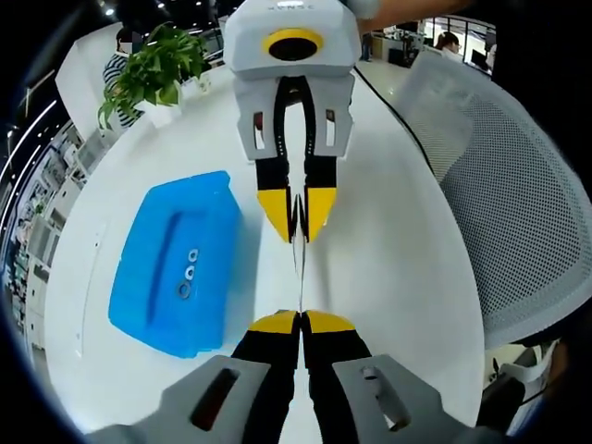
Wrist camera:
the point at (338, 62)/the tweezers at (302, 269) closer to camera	point at (338, 62)
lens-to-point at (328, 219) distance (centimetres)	19
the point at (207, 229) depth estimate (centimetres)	14
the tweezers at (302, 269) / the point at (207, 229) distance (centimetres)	9
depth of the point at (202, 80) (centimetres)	50
